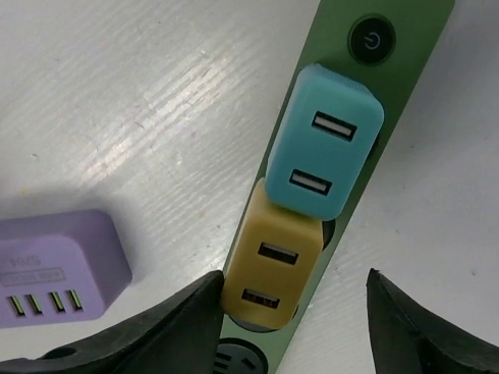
Operator: One person says the yellow plug near (273, 256) is left of the green power strip in the camera view; another says right. Which word did the mistaken person use: right or left?
Robot: right
Operator: Moving the green power strip the greatest distance sideways to touch a side border, which border, left or right, would it touch?
Robot: left
Operator: In the camera view, does sliding the empty socket away from the blue plug near (324, 143) mean moving it right or left?
Robot: left
Operator: Would the green power strip need a longer hook than the empty socket to pull it in to the camera?
Robot: no
Operator: True or false: from the camera, it is false that the empty socket is left of the blue plug near (324, 143)?
Robot: false
